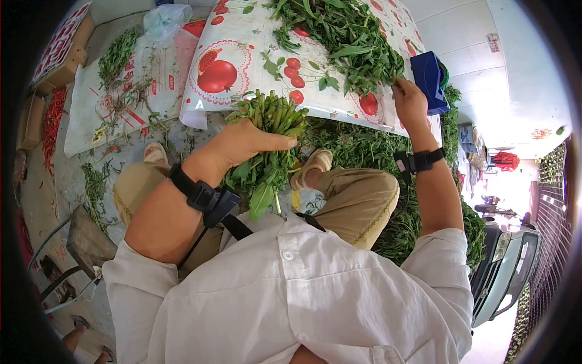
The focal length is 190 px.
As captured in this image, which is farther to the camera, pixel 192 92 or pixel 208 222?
pixel 208 222

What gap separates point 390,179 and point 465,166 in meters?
3.662

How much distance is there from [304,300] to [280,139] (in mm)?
183

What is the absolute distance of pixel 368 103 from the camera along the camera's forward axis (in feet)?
1.128

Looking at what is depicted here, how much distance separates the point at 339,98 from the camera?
1.025 feet

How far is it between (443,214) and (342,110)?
268mm

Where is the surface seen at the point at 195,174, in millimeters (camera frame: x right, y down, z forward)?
(-122, -9, 206)

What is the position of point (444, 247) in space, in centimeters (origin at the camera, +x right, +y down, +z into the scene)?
(23.2, 10.2, 20.4)

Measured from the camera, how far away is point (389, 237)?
0.737 m

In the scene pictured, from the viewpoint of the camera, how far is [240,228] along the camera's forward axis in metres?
0.380

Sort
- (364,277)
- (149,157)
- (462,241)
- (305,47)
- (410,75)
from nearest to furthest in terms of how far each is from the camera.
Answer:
(364,277)
(462,241)
(305,47)
(410,75)
(149,157)

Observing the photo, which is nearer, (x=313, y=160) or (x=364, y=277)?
(x=364, y=277)

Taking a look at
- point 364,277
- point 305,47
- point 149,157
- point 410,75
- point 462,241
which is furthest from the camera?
point 149,157

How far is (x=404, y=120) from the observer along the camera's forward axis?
29.9 centimetres

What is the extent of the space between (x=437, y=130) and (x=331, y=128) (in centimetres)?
49.4

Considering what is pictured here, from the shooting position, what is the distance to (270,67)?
0.259 m

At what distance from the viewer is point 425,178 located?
29.2 centimetres

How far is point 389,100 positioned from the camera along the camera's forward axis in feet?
1.247

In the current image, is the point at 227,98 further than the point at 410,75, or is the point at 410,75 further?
the point at 410,75

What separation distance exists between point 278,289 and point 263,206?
0.113m

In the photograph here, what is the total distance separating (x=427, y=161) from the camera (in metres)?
0.278

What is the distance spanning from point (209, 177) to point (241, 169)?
5.5 centimetres

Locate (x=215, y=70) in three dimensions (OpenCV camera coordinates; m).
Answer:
(-0.119, -0.167, 0.224)
